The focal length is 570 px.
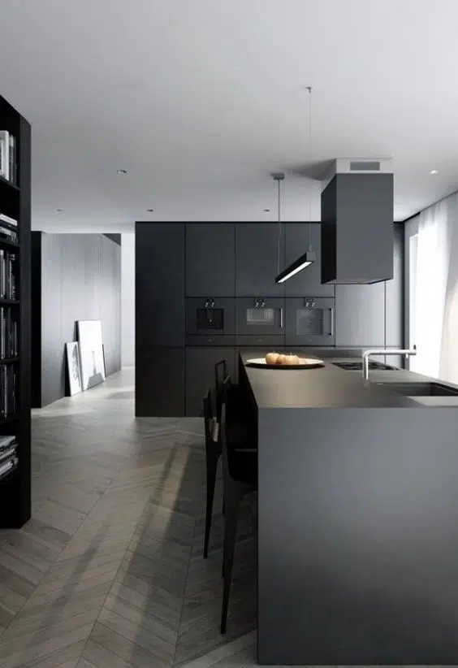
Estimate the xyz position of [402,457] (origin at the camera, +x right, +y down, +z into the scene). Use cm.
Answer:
(66, 47, 217)

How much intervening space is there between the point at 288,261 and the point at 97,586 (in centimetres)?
522

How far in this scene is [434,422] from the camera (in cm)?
216

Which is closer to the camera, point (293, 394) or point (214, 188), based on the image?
point (293, 394)

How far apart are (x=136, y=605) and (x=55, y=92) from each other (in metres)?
2.70

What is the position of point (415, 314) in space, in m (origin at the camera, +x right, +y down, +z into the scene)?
(2.32, -0.24, 7.11)

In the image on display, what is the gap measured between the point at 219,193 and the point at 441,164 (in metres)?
2.12

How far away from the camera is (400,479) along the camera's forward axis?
217cm

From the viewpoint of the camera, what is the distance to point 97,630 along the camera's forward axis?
2.30 meters

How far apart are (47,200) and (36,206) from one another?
1.09 ft

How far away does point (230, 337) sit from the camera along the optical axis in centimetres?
729

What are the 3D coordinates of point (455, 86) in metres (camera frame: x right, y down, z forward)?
(1.25, -1.36, 3.13)

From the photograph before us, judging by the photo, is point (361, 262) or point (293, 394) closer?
point (293, 394)

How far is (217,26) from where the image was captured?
2.47m

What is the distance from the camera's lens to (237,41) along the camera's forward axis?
8.54 ft

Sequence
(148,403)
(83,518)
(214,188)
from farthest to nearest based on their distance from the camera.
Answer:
(148,403) → (214,188) → (83,518)

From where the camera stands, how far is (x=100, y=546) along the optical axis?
123 inches

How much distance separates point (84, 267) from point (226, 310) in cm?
353

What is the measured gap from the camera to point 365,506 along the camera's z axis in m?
2.17

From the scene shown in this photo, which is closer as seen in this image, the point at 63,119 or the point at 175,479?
the point at 63,119

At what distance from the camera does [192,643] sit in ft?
7.30

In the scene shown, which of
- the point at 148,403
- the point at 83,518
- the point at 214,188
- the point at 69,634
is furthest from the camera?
the point at 148,403

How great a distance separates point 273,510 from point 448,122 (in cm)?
287
